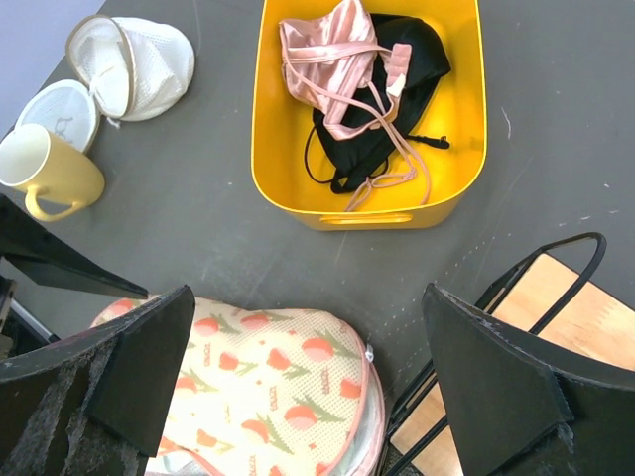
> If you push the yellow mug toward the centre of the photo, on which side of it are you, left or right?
Left.
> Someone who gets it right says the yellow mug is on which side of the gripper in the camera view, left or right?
Left.
